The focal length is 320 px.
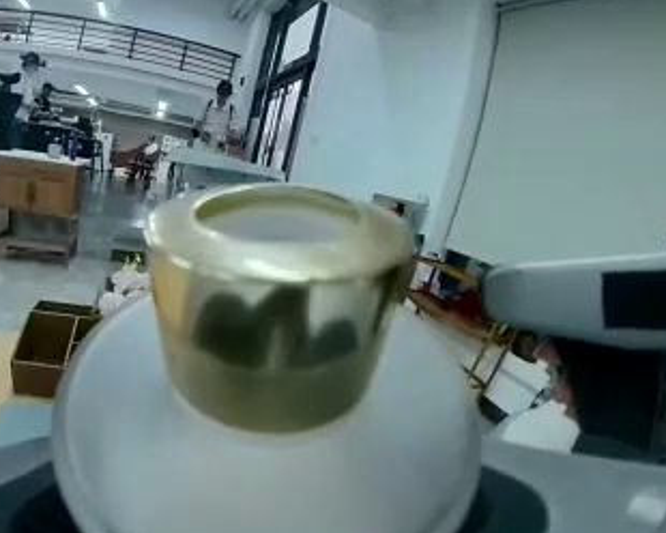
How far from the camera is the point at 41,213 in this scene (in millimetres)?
1661

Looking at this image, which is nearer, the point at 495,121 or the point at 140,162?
the point at 495,121

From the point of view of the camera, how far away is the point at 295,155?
4.11m

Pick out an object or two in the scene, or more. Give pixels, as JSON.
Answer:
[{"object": "small container", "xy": [273, 456]}]

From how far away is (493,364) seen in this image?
1.89m

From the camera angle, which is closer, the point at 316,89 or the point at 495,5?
the point at 495,5

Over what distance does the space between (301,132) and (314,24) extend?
200.2 cm

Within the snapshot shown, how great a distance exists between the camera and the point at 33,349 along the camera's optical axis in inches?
18.65

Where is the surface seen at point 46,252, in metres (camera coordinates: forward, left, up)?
(1.942, 2.263, 0.098)

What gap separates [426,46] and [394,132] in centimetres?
76.2

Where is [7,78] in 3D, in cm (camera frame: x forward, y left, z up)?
(195.2, 321.9, 199.7)

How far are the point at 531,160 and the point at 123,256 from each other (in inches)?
113.19

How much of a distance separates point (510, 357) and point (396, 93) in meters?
2.22

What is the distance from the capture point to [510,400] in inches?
70.43

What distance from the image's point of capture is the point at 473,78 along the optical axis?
2114 millimetres

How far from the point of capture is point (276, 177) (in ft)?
10.93

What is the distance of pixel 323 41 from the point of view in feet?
12.03
